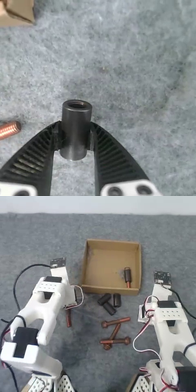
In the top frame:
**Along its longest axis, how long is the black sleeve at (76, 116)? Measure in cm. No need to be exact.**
About 4 cm.

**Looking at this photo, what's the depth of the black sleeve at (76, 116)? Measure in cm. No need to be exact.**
About 11 cm.

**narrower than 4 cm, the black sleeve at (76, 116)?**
Yes.

